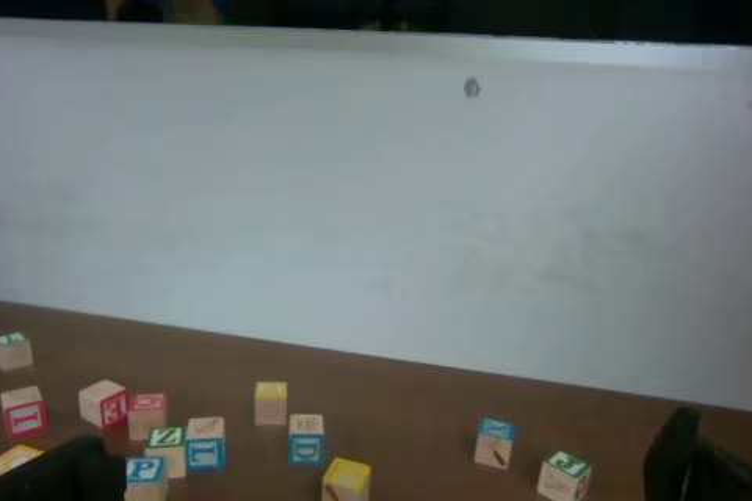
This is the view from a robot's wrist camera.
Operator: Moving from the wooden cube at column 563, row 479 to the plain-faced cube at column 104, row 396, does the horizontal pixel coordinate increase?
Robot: No
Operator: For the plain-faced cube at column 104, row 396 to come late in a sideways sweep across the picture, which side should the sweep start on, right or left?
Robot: Right
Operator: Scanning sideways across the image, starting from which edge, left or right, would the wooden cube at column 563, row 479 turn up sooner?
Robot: Right
